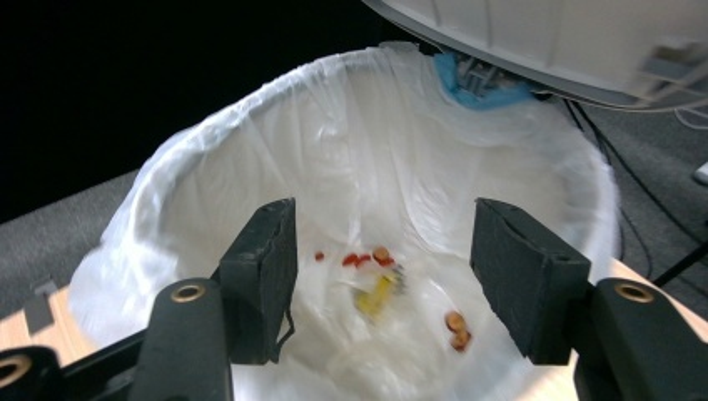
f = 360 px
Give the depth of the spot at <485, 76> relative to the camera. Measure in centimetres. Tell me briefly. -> The camera is separated from the spot at <485, 76> by 20.3 centimetres.
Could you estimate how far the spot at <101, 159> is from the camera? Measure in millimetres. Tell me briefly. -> Seen from the camera, the spot at <101, 159> lies at a depth of 1042 millimetres.
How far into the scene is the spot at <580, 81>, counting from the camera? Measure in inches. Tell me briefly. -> Along the camera's viewing axis, the spot at <580, 81> is 6.6 inches out.
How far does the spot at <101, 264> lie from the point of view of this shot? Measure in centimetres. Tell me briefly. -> From the viewpoint of this photo, the spot at <101, 264> is 14.9 centimetres away.
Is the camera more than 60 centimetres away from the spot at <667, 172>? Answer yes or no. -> Yes
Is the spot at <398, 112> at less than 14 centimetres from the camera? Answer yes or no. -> No
